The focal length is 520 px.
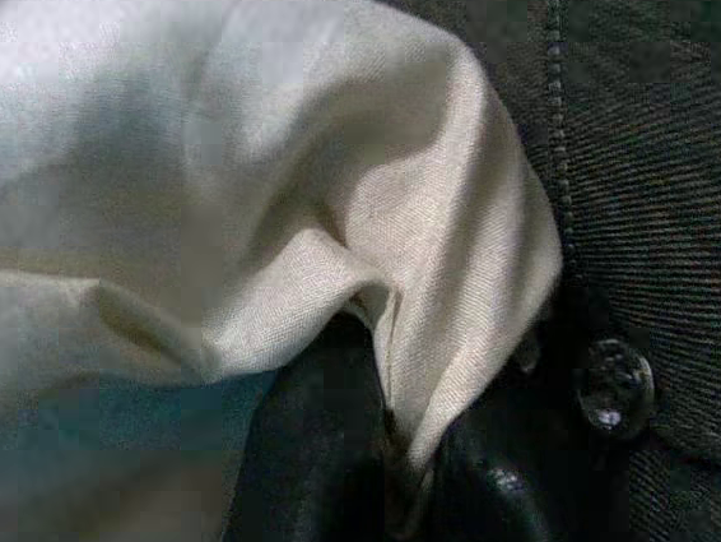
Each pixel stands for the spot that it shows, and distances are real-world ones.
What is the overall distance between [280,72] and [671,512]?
0.08 meters

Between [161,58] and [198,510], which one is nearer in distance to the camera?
[161,58]

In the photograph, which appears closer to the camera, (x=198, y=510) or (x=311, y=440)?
(x=311, y=440)

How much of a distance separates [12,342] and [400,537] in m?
0.05

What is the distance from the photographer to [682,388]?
6.9 centimetres

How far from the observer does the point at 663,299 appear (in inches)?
2.69

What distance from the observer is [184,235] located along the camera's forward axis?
0.07 metres

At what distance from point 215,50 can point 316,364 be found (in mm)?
42

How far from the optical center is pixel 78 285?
0.06m

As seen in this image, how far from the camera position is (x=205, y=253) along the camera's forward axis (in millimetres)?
69

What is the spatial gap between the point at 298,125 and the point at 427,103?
18 mm

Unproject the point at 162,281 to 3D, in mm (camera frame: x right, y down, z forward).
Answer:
(-26, 1, 68)

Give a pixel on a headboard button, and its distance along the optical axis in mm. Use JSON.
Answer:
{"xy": [612, 389], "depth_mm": 75}

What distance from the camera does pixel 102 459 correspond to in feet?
0.26

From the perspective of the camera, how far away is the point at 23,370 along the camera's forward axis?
0.06 meters

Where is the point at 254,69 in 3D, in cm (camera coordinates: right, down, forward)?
(-1.4, -2.6, 6.6)

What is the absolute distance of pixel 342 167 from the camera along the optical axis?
0.07m
